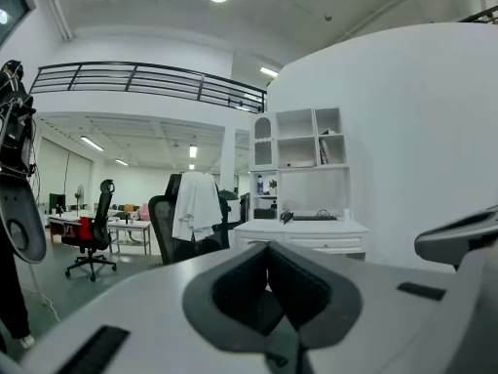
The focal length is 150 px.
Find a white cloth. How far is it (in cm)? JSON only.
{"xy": [198, 210], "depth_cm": 82.1}
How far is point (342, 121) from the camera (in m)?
1.355
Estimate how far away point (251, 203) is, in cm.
152.0
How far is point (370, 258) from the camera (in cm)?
115.0
